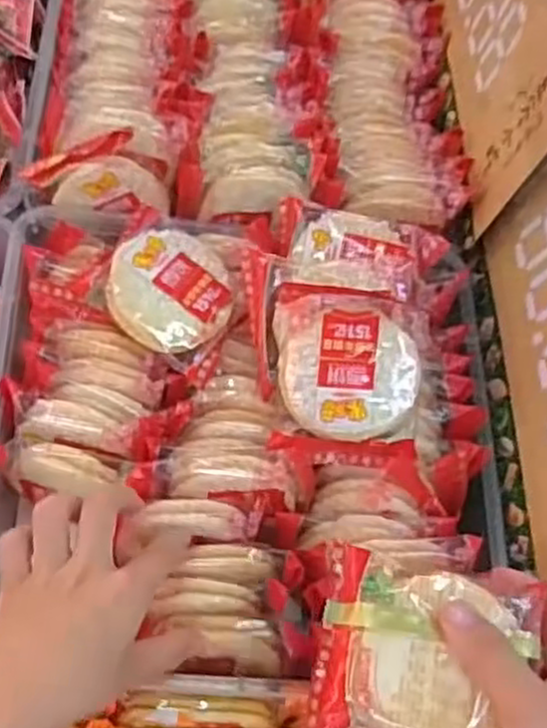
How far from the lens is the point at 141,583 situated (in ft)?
1.166

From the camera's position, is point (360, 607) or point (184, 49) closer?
point (360, 607)

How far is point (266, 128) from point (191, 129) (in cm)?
5.9

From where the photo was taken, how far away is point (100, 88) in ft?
1.924

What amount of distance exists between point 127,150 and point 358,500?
262 millimetres

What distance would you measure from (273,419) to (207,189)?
0.167 m

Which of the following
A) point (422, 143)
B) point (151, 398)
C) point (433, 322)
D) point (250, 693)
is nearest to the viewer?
point (250, 693)

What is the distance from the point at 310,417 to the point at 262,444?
3.4 cm

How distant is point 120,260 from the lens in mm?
462

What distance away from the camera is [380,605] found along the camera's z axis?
0.343m

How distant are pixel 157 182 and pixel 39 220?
81 mm

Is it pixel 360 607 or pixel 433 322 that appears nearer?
pixel 360 607

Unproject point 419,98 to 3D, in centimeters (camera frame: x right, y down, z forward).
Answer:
(10.4, -19.1, 63.5)

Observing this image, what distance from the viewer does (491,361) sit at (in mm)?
523

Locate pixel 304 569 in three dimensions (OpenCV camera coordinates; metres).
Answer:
(0.017, 0.113, 0.419)

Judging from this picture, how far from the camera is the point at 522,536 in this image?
45.8cm

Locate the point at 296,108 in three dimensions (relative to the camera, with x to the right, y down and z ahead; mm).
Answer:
(13, -180, 604)

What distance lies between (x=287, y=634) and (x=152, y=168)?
12.20 inches

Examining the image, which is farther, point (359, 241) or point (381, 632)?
point (359, 241)

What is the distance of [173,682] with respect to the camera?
14.89 inches

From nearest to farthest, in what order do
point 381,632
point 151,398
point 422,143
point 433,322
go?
point 381,632 < point 151,398 < point 433,322 < point 422,143

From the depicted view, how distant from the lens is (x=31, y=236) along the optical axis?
0.510m

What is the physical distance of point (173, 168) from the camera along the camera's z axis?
20.90 inches
